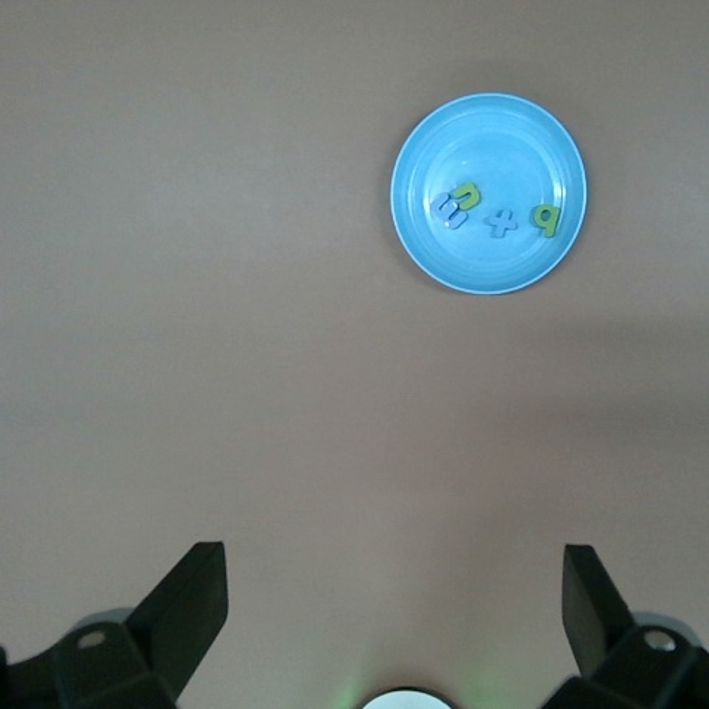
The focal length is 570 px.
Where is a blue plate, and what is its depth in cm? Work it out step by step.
Pixel: (489, 176)
Edges: (488, 93), (488, 293)
Size in the image = 293 - 93 = 200 px
Actual size ~ 19.8 cm
Distance = focal length * actual size / size in the image = 570 * 19.8 / 200 = 56.4 cm
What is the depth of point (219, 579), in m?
0.147
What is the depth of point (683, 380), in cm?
63.7
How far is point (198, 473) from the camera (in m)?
0.675
